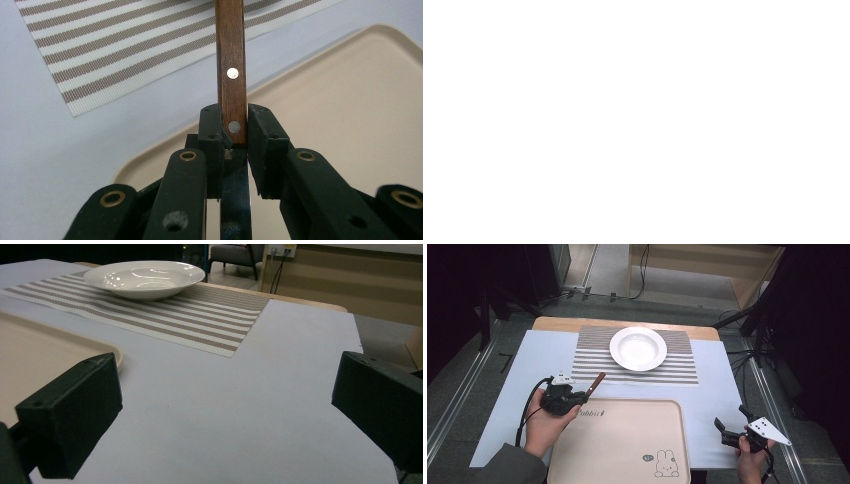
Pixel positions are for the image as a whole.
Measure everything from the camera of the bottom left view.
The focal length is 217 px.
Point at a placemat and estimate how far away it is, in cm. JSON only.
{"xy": [200, 319], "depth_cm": 31.8}
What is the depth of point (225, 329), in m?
0.293
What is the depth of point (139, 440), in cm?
15.4
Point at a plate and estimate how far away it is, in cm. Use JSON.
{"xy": [145, 276], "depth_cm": 45.3}
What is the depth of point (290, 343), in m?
0.270
